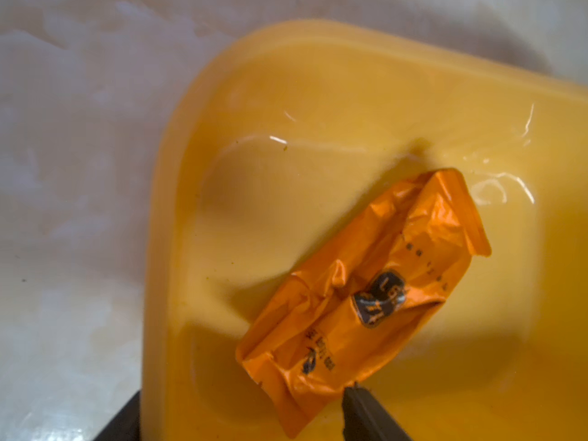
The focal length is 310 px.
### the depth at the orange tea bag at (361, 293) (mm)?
Approximately 136 mm.

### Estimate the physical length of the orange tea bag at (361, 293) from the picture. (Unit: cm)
Best guess, 12.7 cm.

